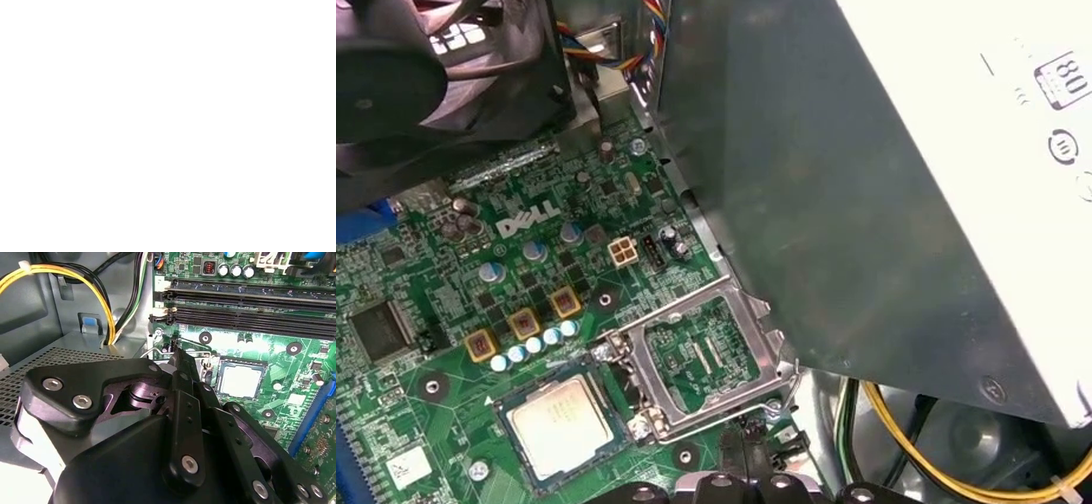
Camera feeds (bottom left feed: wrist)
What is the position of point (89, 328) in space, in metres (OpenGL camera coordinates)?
(-0.082, 0.051, -0.221)

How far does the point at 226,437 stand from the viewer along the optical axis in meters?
0.086

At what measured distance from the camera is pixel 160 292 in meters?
0.159

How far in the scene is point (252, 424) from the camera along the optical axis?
0.377 ft

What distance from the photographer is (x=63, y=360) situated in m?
0.175

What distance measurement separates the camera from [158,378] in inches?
4.48

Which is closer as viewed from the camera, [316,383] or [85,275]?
[85,275]

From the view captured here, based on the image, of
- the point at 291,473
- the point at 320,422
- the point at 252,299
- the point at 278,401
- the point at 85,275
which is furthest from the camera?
the point at 278,401

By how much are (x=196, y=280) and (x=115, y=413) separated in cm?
12.3

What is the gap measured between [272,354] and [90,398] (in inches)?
6.47

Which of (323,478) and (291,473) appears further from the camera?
(323,478)

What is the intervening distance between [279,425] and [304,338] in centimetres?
9.9

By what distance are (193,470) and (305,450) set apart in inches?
7.44

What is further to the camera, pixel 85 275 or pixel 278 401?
pixel 278 401

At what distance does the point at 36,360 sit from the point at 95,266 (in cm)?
9.8

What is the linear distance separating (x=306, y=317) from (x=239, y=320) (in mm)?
49

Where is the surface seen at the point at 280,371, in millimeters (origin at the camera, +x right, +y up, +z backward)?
(104, 4, -190)

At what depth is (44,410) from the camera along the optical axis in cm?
6.7

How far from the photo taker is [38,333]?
20.4 cm

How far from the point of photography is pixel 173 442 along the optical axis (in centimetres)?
7.0

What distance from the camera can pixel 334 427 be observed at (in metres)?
0.166

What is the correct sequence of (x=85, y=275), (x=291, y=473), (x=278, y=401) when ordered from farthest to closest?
(x=278, y=401)
(x=85, y=275)
(x=291, y=473)

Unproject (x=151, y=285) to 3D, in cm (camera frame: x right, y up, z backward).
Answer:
(-1.4, 8.0, -18.2)
